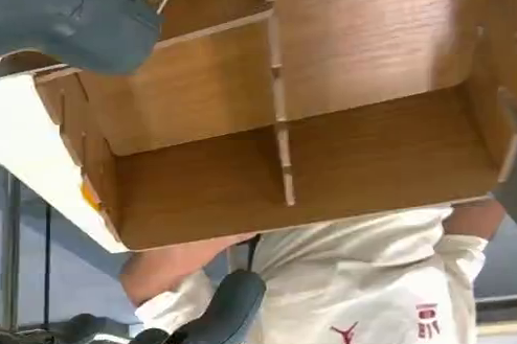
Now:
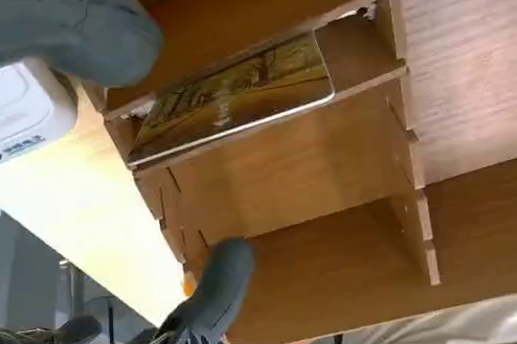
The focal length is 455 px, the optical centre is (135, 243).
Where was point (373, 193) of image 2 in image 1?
[259, 121]
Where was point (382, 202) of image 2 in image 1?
[267, 129]
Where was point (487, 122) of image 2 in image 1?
[357, 68]
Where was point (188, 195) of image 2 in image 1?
[95, 104]
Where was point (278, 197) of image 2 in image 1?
[177, 115]
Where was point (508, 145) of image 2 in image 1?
[372, 91]
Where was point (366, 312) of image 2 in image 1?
[234, 223]
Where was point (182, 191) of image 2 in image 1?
[90, 100]
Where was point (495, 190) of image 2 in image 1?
[355, 129]
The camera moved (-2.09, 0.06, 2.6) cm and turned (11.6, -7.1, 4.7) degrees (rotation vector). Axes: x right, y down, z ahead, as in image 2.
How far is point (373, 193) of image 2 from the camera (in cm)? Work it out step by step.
In image 1: (259, 121)
Lens distortion: small
Corrected for the turn = (259, 121) rotated by (-11.6, 7.1, -4.7) degrees = (310, 201)
Parallax in x = 310 - 373 = -63 px
Pixels from centre = 310 - 135 = 175 px
Depth = (focal length * move right - pixels from centre * move ahead) / parallax = (455 * (-2.09) - 175 * 2.6) / (-63) = (-950.95 - 455) / (-63) = -1405.95 / (-63) = 22.3 cm
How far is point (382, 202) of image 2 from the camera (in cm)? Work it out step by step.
In image 1: (267, 129)
Lens distortion: small
Corrected for the turn = (267, 129) rotated by (-11.6, 7.1, -4.7) degrees = (319, 208)
Parallax in x = 319 - 382 = -63 px
Pixels from centre = 319 - 135 = 184 px
Depth = (focal length * move right - pixels from centre * move ahead) / parallax = (455 * (-2.09) - 184 * 2.6) / (-63) = (-950.95 - 478.4) / (-63) = -1429.35 / (-63) = 22.7 cm
